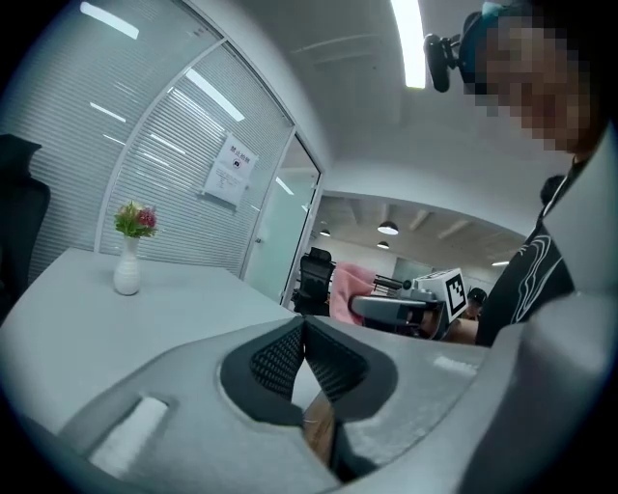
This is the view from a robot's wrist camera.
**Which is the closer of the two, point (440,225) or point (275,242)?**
Point (275,242).

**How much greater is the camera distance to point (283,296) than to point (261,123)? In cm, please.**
111 cm.

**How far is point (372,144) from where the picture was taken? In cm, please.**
233 cm.

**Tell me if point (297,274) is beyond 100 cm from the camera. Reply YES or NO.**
YES.

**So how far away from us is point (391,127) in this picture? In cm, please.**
216 cm.

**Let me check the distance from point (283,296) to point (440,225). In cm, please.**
518 cm.

